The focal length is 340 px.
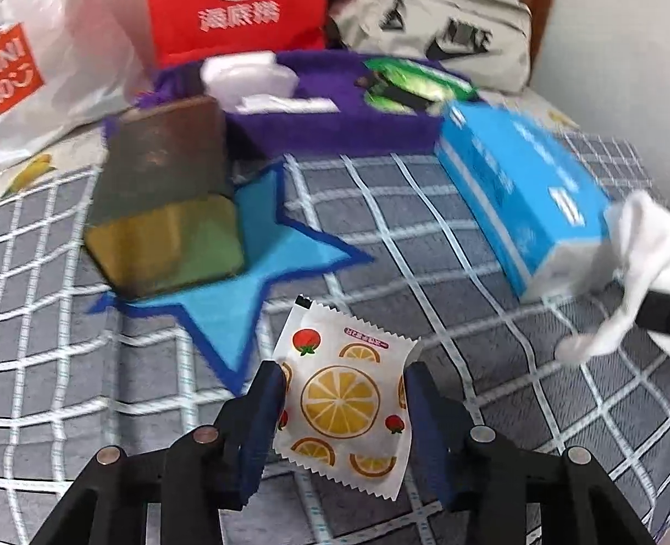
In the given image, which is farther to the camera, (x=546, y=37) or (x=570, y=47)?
(x=546, y=37)

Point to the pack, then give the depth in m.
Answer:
[519,194], 0.168 m

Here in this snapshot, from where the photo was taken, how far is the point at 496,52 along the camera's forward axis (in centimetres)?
39.0

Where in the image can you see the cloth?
[646,276]

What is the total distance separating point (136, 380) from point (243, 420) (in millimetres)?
93

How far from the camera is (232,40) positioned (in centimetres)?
34.0

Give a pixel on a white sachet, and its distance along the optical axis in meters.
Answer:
(343, 397), 0.115 meters

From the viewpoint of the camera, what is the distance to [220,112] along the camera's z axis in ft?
0.639

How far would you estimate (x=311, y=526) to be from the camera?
0.108m

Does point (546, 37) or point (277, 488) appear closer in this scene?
point (277, 488)

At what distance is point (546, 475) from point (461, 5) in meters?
0.548

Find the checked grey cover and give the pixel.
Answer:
(46, 342)

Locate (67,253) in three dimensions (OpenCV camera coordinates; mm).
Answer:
(-183, -15, 177)

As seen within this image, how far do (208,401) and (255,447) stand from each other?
7.0 cm

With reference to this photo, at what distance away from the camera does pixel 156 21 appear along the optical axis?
0.941 ft

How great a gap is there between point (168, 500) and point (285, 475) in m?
0.080

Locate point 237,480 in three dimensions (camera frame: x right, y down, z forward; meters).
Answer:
(-0.022, 0.046, 0.063)

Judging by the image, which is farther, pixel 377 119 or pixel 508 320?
pixel 377 119

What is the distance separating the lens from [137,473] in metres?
0.062

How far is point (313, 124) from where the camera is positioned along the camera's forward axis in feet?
0.782

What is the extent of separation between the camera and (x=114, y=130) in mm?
179
